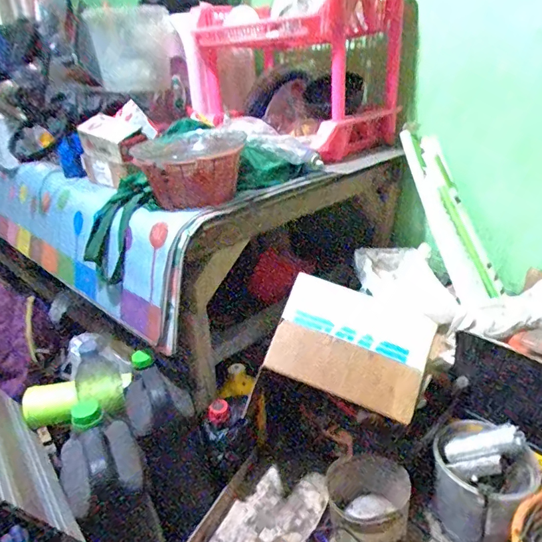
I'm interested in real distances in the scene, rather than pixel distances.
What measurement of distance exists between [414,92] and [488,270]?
18.49 inches

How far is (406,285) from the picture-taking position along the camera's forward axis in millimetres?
1097

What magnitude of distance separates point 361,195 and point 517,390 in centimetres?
53.8

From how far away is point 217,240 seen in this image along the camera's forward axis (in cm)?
78.2

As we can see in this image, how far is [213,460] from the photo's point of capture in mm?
901

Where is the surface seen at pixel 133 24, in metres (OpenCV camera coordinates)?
(-0.322, -0.577, 1.017)

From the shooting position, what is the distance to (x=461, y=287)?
1.06 m

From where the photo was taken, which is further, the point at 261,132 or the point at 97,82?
the point at 97,82

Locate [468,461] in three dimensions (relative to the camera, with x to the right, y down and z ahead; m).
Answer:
(0.360, 0.347, 0.793)

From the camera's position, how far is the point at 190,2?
1.13m

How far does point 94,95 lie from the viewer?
1062 mm

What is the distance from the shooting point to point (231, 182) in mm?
816

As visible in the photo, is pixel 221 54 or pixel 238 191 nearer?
pixel 238 191

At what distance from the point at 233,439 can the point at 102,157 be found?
697 millimetres

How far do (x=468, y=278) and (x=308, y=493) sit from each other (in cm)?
61.1

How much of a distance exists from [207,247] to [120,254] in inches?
7.12

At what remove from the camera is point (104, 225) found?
0.84 metres

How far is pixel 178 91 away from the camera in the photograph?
4.026 ft

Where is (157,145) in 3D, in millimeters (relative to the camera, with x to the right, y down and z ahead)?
(-211, -232, 807)

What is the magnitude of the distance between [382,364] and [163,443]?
438 millimetres

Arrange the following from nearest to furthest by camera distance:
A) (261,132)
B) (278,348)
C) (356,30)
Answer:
(278,348) → (261,132) → (356,30)

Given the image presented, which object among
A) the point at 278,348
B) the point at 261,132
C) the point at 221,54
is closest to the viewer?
the point at 278,348

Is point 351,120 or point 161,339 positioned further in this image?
point 351,120
